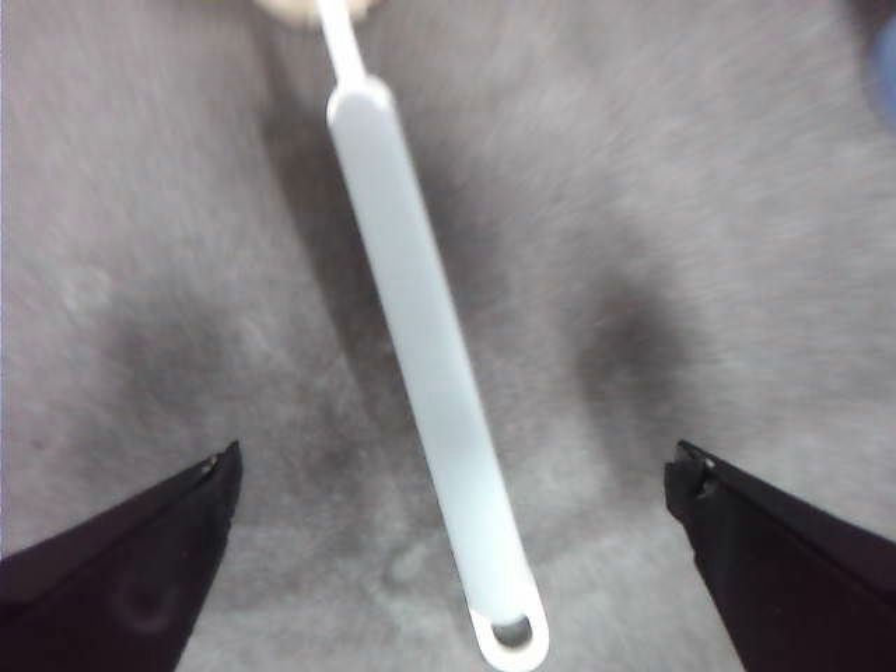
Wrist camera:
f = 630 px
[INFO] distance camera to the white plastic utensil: 17 centimeters
